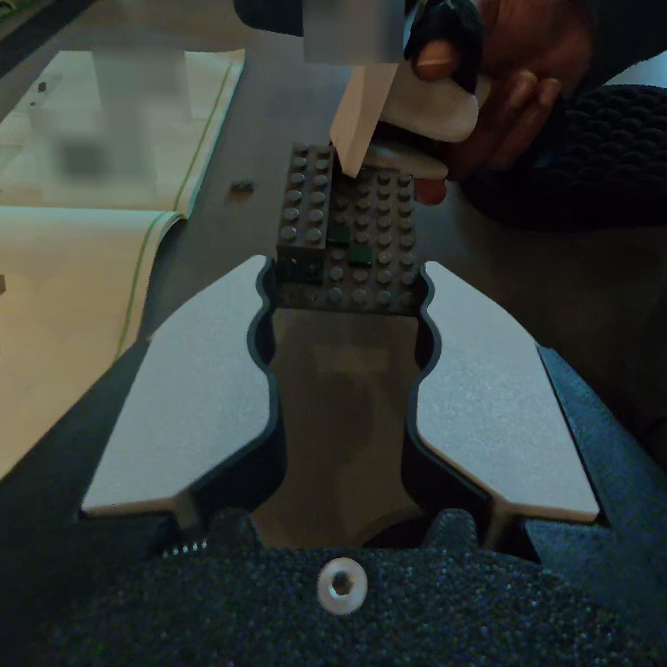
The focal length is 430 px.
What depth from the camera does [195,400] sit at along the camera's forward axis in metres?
0.08

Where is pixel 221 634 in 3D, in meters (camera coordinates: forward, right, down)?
(0.049, -0.012, 0.031)

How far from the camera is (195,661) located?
0.155ft

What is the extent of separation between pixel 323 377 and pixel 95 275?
0.466 feet

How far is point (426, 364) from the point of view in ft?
0.36

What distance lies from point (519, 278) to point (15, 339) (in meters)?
0.29

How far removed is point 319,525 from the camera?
200 mm

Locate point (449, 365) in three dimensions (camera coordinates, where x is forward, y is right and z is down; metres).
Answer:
(0.087, 0.024, 0.006)

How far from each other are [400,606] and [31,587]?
0.04m

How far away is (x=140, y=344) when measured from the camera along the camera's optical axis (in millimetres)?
93

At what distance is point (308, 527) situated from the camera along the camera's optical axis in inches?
7.88

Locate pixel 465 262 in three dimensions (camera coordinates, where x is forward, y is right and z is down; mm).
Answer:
(258, 83, -46)

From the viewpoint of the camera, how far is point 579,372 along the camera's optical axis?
0.733 feet

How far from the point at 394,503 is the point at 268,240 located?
17.1cm

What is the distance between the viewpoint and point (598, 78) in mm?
233

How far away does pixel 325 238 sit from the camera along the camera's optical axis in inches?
5.32
